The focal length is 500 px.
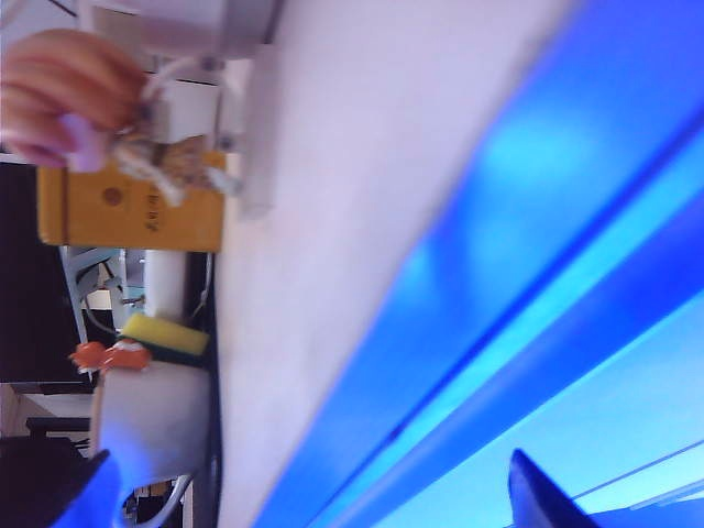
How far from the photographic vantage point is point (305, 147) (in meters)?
0.14

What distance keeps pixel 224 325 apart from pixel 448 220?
306 mm

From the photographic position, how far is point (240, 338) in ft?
0.85

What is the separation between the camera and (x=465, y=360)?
0.316ft

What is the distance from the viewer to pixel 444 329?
87 mm

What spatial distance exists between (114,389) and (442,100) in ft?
1.22

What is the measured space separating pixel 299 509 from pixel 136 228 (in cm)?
29.7

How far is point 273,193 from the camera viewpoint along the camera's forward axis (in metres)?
0.18

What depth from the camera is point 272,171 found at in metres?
0.18

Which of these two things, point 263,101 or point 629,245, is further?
point 263,101

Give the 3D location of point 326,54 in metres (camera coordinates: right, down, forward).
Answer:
(-0.008, -0.051, 0.124)

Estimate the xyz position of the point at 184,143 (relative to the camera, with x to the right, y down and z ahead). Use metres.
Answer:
(-0.068, -0.047, 0.197)

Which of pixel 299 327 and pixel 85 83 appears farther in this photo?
pixel 85 83

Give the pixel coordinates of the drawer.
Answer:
(644,424)

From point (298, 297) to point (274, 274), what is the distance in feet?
0.13

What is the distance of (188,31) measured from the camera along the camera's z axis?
0.19m

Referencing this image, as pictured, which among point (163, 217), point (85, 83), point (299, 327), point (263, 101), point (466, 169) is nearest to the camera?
point (466, 169)

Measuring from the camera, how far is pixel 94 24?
17.08 inches
